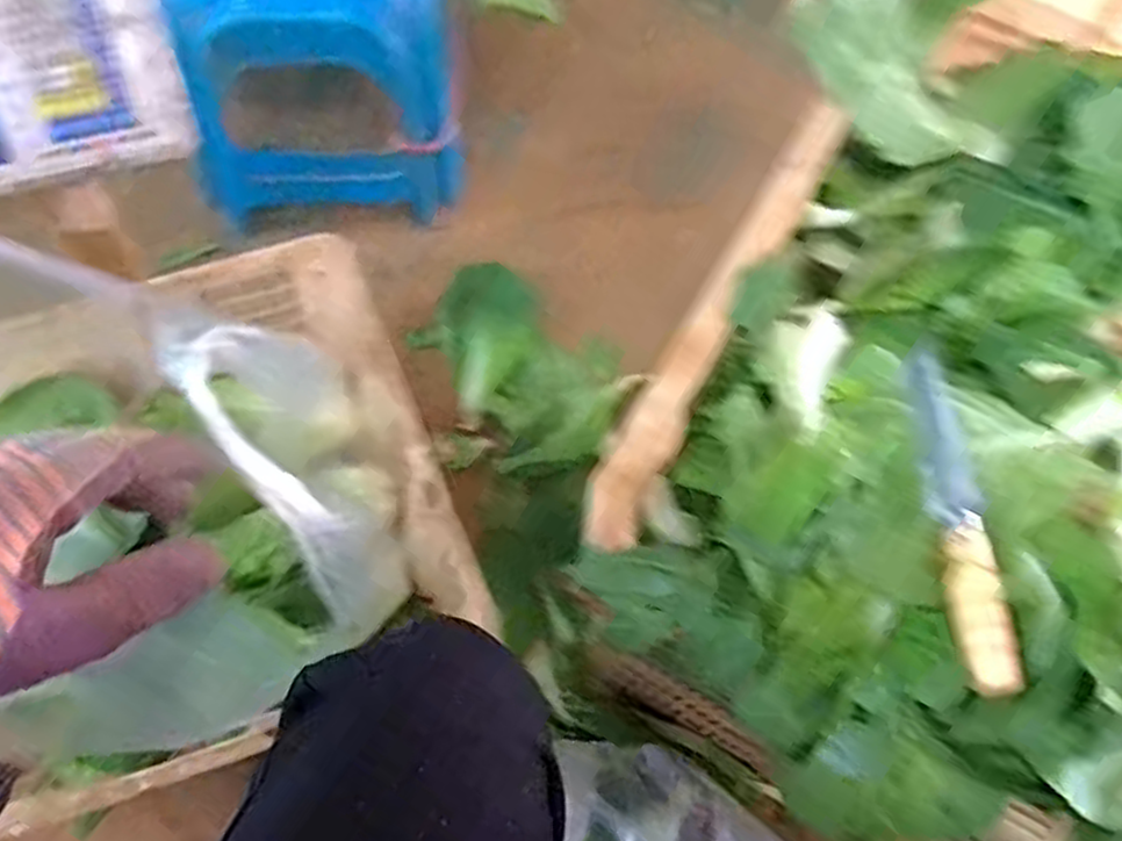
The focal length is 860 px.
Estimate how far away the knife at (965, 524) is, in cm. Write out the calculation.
Opposite edges: (914, 348), (1001, 698)
Real size across the view ≈ 19.8 cm
Apparent size = √((1001 − 914)² + (698 − 348)²) = 361 px
Distance = focal length × real size ÷ apparent size = 860 × 19.8 ÷ 361 = 47.2 cm
